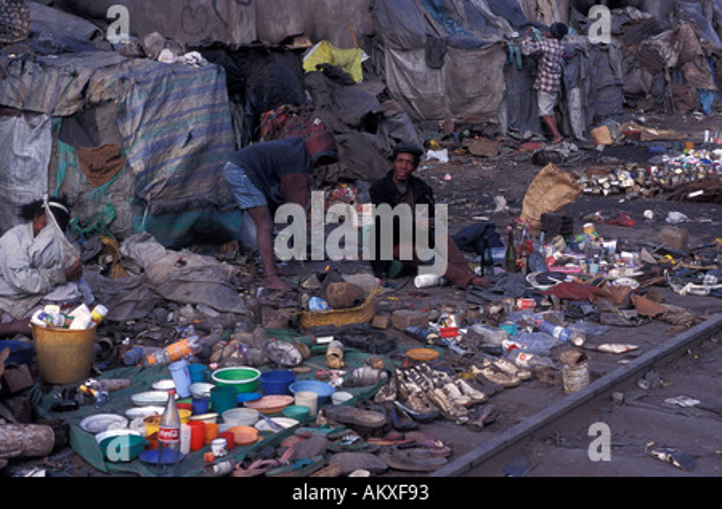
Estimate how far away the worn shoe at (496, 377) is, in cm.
574.6
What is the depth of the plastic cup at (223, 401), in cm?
500.8
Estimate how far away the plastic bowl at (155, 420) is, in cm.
473.0
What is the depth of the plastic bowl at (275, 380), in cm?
533.4
